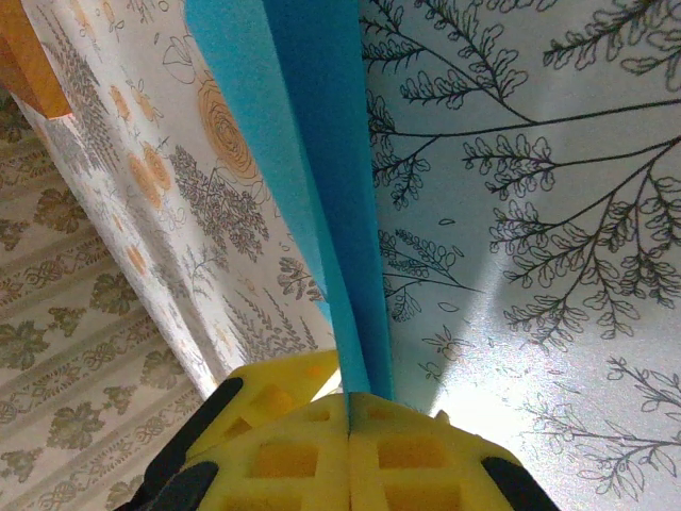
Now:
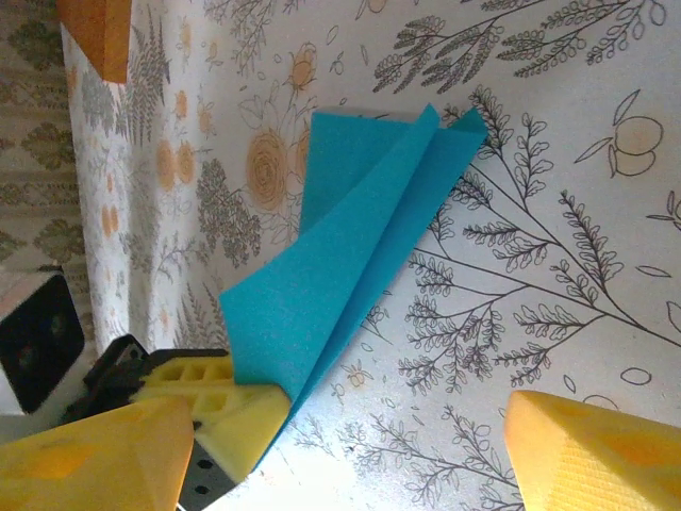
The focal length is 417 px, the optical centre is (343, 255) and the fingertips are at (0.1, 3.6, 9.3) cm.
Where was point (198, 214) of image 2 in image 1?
[194, 218]
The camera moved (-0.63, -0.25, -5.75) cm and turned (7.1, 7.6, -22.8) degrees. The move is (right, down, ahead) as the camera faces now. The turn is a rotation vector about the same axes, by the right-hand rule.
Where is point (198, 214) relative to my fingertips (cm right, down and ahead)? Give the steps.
In image 1: (194, 218)
Lens distortion: small
Corrected for the turn = (194, 218) rotated by (-7.1, -7.6, 22.8) degrees = (149, 200)
Parallax in x = 149 − 198 = -49 px
Pixels from centre = 149 − 343 = -194 px
Depth = (focal length × move right − pixels from centre × move ahead) ÷ parallax = (417 × (-0.63) − (-194) × (-5.75)) ÷ (-49) = (-262.71 − 1115.5) ÷ (-49) = -1378.21 ÷ (-49) = 28.1 cm
Right of the camera = (x − centre x) × depth ÷ focal length = (198 − 343) × 28.1 ÷ 417 = -9.8 cm
Down from the camera = (y − centre y) × depth ÷ focal length = (214 − 255) × 28.1 ÷ 417 = -2.8 cm
Offset = (right, down, depth) − fingertips = (-9.8, -2.8, 28.1) − (0.1, 3.6, 9.3) = (-9.9, -6.4, 18.8) cm
If I closed now, would that point be between the fingertips? no
